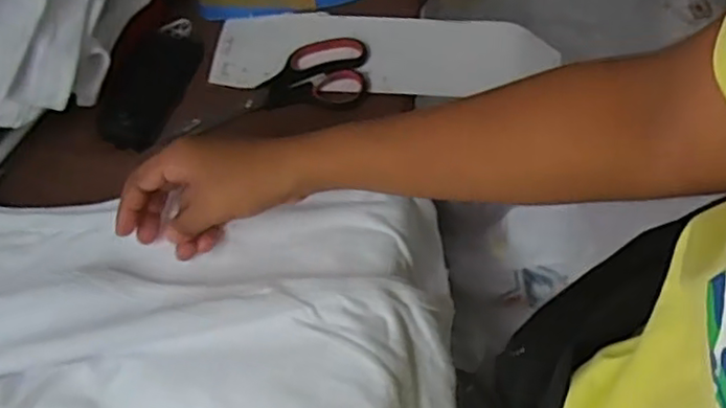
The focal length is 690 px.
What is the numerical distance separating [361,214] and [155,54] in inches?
9.45

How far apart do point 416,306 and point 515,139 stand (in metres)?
0.16

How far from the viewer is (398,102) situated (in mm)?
578

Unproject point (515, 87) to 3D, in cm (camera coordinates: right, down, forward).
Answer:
(8.9, -6.8, 40.2)

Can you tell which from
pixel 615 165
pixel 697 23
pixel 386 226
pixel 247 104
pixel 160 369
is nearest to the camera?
pixel 615 165

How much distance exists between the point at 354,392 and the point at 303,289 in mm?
77

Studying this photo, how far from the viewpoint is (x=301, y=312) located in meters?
0.47

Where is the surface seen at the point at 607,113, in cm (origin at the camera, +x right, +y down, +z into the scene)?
(13.0, -4.8, 36.5)

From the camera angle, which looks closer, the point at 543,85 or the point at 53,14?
the point at 543,85

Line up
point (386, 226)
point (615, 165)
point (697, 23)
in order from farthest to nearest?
point (697, 23) > point (386, 226) > point (615, 165)

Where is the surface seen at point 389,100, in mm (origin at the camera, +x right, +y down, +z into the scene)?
(22, -87, 578)

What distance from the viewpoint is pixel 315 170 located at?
1.381ft

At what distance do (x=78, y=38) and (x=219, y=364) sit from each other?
0.26m

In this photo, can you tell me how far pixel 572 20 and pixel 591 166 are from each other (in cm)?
58.0

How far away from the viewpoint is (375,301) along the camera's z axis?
477mm

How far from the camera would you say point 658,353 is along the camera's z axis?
318 mm

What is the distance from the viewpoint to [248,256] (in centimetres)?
49.8

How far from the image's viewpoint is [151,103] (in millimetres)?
577

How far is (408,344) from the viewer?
48.3cm

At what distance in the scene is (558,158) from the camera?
1.253 feet

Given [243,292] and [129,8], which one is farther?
[129,8]

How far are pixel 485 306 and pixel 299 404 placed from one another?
1.507 feet

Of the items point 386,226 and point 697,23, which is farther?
point 697,23
